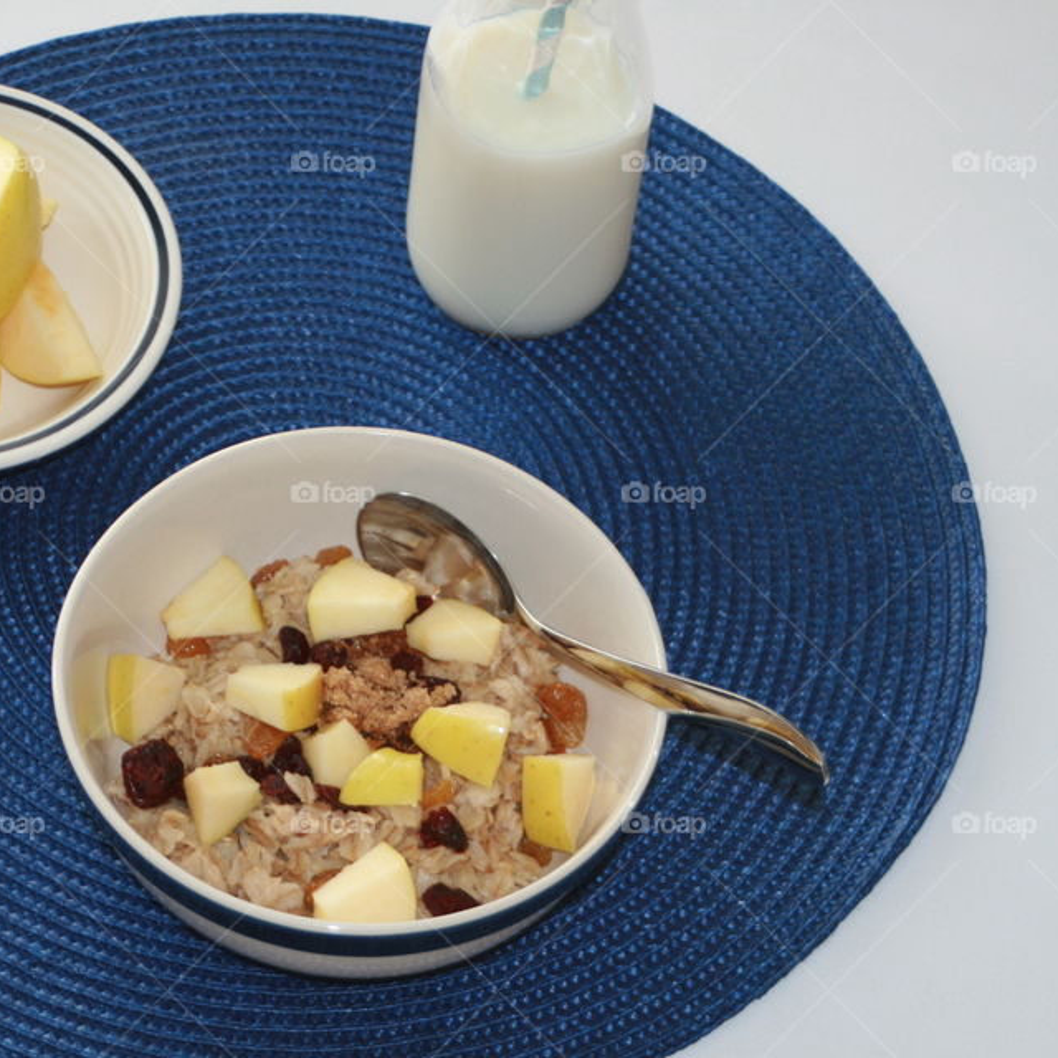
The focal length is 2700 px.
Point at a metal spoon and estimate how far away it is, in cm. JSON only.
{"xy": [495, 592], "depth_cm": 71.5}
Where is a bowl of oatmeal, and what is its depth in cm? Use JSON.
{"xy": [351, 705], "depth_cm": 69.4}
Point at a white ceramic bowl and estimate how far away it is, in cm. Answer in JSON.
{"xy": [306, 521], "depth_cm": 73.1}
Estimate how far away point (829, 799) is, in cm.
71.5
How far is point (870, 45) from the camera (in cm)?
85.4
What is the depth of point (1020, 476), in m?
0.778
